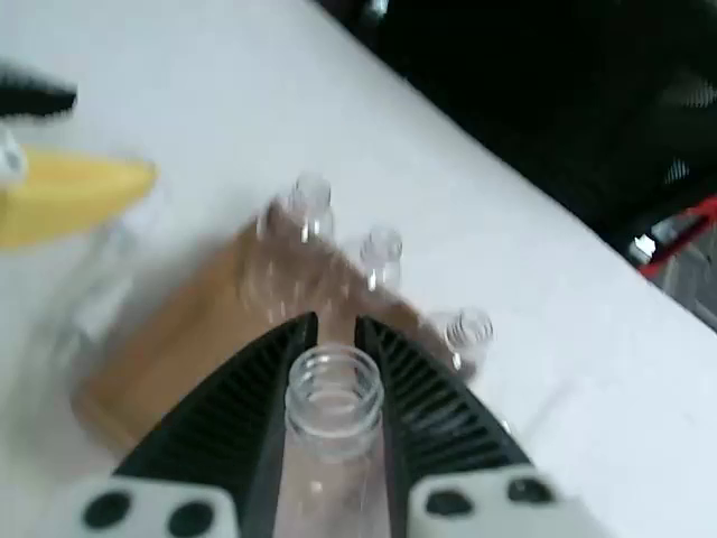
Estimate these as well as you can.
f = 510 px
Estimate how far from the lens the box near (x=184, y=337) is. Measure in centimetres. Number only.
31.8

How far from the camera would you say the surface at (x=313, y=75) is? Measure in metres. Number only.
0.510

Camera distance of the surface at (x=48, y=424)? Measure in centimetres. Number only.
27.3

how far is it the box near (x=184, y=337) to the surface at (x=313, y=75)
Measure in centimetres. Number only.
30.9

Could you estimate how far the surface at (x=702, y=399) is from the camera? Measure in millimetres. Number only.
432

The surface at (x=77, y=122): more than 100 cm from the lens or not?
no

